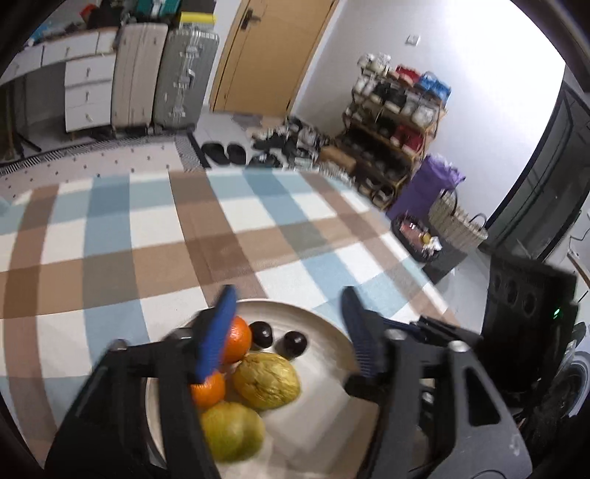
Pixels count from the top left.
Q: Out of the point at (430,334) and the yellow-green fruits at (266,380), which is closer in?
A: the yellow-green fruits at (266,380)
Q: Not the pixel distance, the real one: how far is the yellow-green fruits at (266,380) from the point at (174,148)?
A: ~1416mm
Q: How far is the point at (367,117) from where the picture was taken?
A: ~1463mm
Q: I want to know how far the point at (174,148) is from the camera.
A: ~1208mm
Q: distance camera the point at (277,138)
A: ~1579mm
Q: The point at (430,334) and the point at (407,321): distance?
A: ~124mm
